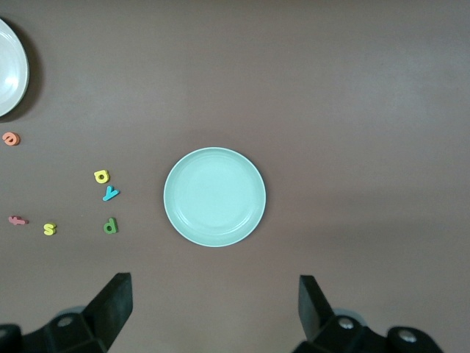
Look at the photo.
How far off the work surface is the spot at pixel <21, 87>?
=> 0.022 m.
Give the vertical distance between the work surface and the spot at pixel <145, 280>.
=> 0.000 m.
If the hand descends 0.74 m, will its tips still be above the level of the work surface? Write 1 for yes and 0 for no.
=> 0.
